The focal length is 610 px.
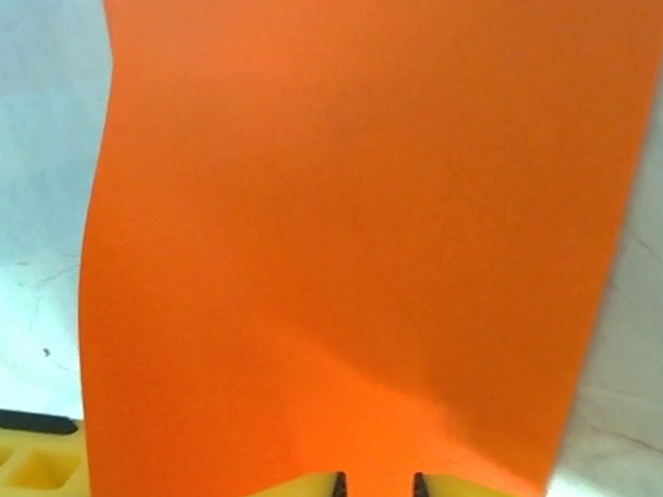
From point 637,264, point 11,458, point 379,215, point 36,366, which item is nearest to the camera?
point 637,264

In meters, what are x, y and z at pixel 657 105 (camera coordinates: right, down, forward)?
(0.035, -0.016, 0.065)

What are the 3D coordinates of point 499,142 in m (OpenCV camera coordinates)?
(0.022, -0.014, 0.078)

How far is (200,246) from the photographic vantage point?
120 mm

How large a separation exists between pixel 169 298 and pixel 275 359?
0.026m

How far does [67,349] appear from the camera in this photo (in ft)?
0.636

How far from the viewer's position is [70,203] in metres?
0.154

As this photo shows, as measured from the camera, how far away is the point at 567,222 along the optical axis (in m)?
0.076

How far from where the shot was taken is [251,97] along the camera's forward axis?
4.00 inches

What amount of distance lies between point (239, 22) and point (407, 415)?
0.071 m

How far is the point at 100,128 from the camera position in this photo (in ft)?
0.438

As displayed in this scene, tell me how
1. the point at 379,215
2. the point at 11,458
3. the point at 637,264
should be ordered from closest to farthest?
the point at 637,264
the point at 379,215
the point at 11,458

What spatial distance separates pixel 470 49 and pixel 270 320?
63 millimetres

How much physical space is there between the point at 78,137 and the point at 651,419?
0.126 metres

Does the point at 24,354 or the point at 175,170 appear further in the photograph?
the point at 24,354

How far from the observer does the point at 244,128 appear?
0.346 feet

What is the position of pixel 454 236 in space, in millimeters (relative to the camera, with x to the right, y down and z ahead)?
(18, -2, 87)

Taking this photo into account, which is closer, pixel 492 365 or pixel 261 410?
pixel 492 365

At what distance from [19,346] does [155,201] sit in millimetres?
129

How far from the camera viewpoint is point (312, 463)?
0.120 metres

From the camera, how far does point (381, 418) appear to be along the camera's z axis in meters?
0.109

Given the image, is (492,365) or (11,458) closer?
(492,365)
